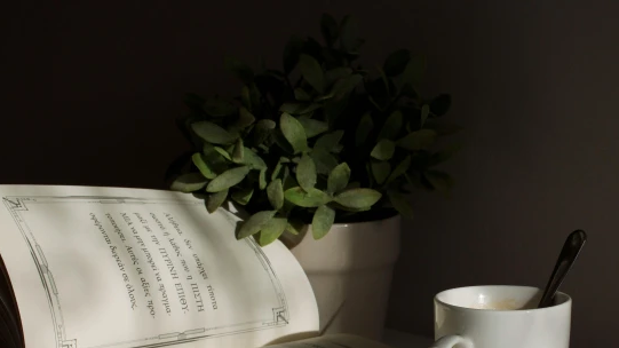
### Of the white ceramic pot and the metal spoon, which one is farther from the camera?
the white ceramic pot

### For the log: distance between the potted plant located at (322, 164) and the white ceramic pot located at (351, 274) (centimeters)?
approximately 8.6 cm

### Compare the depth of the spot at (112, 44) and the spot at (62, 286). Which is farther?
the spot at (112, 44)

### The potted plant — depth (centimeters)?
approximately 105.1 cm

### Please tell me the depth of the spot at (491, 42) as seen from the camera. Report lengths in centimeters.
approximately 110.9 cm

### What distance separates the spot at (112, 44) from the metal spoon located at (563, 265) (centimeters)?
approximately 70.9 cm

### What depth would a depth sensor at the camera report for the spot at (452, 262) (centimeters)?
approximately 118.6 cm

